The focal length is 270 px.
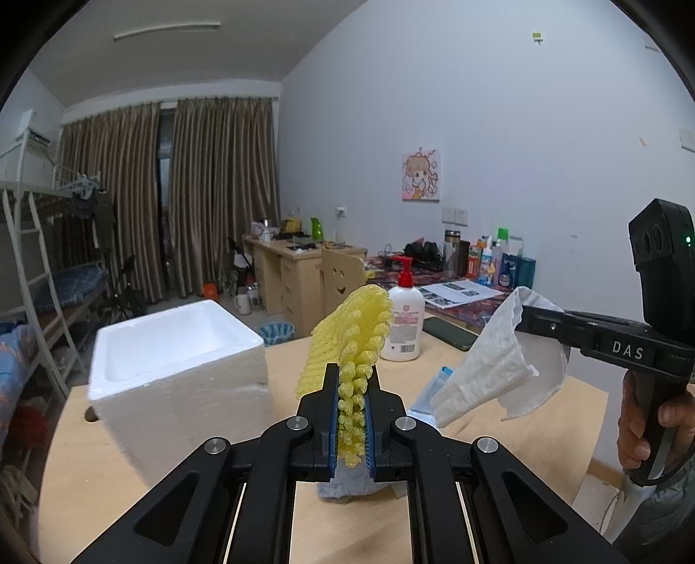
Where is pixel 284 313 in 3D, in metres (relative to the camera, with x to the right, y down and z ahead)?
(-0.511, 0.090, 2.073)

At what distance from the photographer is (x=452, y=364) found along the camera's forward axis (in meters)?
0.482

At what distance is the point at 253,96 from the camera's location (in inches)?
105.83

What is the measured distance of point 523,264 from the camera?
0.940 meters

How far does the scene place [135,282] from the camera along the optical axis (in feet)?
8.447

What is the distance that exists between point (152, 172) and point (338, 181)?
7.962 feet

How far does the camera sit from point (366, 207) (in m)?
1.841

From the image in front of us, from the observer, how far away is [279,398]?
38.6 cm

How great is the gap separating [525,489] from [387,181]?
1.774 m

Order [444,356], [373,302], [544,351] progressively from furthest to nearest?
1. [444,356]
2. [544,351]
3. [373,302]

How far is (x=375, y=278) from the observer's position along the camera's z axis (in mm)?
1079

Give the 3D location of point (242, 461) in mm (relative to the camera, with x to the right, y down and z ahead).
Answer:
(-32, 48, 65)

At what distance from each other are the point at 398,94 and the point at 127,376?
1.874 m

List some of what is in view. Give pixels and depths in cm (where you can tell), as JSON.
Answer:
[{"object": "grey cloth", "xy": [348, 482], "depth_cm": 21.3}, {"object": "yellow foam net", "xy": [352, 334]}, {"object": "open white foam box", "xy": [174, 365], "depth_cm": 18.2}]

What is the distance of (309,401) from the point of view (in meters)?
0.093

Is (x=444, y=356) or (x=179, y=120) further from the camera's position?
(x=179, y=120)

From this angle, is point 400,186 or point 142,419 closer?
point 142,419

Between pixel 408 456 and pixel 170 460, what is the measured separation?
236 mm
